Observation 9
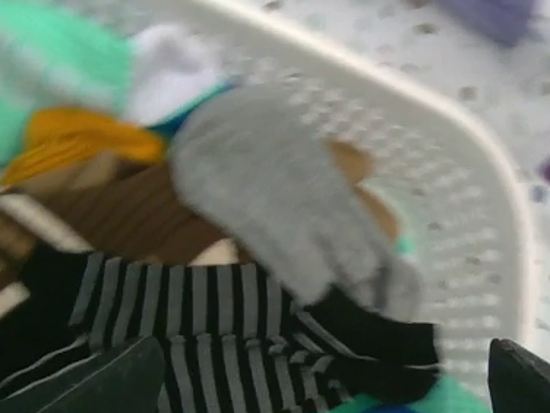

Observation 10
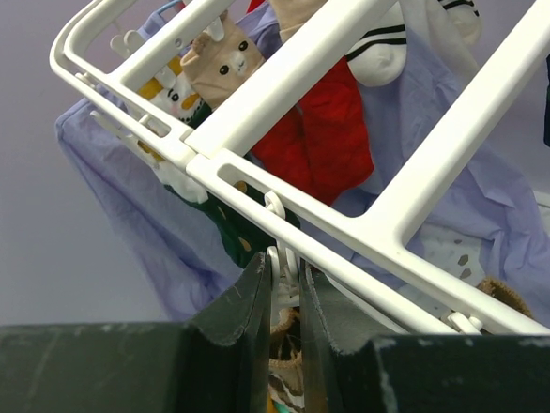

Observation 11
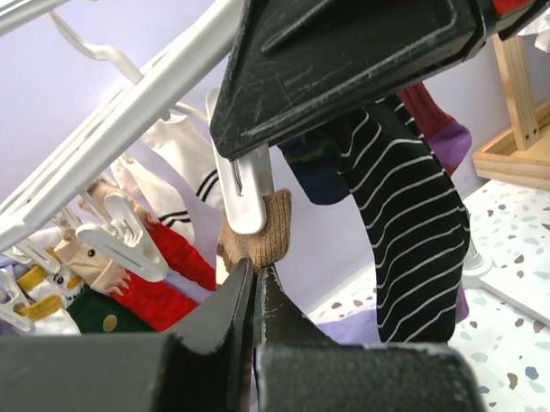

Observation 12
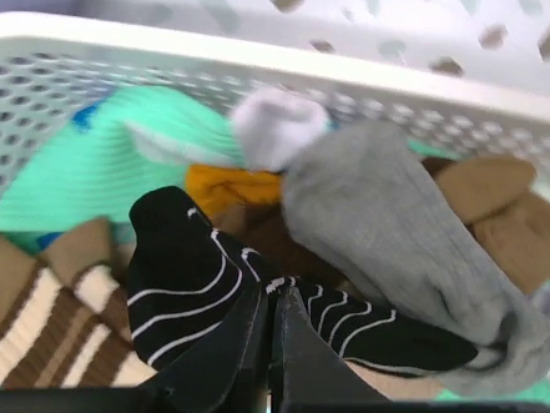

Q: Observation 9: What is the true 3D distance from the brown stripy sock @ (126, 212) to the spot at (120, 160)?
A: 2.4 cm
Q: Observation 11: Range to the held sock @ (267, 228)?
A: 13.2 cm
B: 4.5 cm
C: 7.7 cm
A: A
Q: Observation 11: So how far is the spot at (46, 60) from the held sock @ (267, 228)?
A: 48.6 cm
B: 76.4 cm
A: A
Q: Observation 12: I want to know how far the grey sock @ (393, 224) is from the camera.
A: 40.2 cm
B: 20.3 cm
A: B
